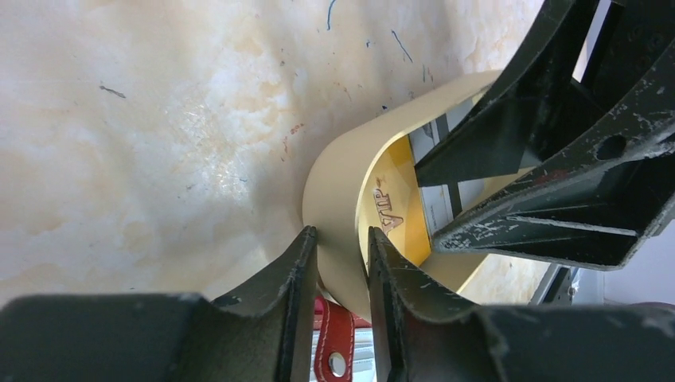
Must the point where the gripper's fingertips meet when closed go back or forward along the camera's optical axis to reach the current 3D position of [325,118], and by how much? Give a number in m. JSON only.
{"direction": "forward", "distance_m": 0.021}

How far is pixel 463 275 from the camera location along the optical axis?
7.74 inches

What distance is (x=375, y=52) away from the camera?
187 mm

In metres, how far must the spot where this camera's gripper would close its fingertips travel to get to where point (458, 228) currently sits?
0.051

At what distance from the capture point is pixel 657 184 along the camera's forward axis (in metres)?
0.123

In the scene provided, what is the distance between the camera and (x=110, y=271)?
0.378 feet

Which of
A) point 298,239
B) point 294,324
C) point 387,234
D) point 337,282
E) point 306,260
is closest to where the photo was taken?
point 294,324

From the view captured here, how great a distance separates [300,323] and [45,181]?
0.288ft

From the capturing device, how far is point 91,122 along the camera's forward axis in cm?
10.7

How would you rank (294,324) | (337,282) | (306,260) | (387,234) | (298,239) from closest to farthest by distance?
(294,324), (306,260), (298,239), (337,282), (387,234)

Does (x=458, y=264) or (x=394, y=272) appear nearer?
(x=394, y=272)

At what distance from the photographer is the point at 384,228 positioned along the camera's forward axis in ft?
0.601

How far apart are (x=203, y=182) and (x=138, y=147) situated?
0.084 ft

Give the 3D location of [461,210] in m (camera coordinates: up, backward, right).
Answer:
(-0.013, -0.230, 0.079)

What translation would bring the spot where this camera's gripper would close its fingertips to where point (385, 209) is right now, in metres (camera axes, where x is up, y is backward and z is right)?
(0.009, -0.033, 0.022)

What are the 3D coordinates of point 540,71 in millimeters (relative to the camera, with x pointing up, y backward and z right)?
(54, -153, 89)

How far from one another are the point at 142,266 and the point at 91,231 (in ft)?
0.067

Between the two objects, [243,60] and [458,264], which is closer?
[243,60]

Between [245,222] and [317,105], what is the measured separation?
2.54 inches

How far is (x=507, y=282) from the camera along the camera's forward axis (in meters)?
0.355

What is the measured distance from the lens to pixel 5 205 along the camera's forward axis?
0.316 ft

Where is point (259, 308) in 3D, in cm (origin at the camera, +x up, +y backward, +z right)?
(-2.2, -6.5, -1.6)

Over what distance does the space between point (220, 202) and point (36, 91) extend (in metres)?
0.066

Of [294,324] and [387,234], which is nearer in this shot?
[294,324]

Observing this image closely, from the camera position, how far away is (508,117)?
166mm

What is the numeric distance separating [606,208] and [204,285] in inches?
6.61

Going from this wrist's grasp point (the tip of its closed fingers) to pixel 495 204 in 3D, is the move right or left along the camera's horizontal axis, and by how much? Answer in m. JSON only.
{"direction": "right", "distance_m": 0.063}
